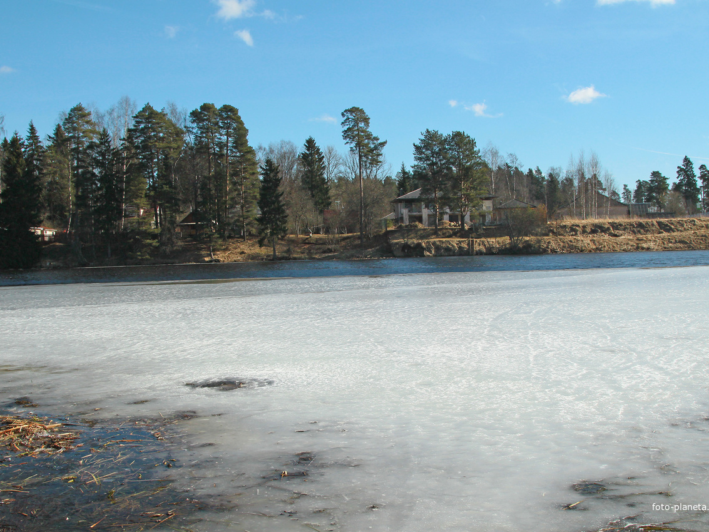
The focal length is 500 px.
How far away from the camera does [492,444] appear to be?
14.1ft

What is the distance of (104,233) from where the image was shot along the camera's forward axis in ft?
172

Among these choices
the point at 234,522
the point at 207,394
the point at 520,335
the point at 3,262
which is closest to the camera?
the point at 234,522

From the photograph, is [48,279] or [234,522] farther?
[48,279]

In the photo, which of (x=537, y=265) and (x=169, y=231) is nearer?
(x=537, y=265)

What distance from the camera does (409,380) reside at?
634 cm

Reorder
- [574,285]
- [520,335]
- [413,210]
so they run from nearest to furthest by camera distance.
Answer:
[520,335] → [574,285] → [413,210]

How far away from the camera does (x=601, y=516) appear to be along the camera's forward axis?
10.2ft

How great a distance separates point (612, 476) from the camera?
12.0 ft

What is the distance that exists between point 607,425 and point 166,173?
56.6 metres

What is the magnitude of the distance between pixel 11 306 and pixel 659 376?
17.5 meters

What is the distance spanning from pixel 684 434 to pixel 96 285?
26509 millimetres

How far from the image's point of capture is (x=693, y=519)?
10.0 ft

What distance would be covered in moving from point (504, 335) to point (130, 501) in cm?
697

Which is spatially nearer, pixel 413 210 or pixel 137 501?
pixel 137 501

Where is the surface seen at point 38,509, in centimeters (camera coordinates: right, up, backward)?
(-212, -163, -333)

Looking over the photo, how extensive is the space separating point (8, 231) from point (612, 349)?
54862mm

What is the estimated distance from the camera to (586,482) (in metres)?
3.58

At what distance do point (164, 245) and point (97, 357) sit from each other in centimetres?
4629

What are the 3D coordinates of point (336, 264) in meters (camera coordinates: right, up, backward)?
(-1.62, 0.14, -44.41)

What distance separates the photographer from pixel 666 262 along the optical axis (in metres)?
34.0

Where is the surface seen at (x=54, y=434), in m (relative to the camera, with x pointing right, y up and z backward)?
(-2.87, -1.61, -4.74)

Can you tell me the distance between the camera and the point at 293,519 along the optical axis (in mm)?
3151
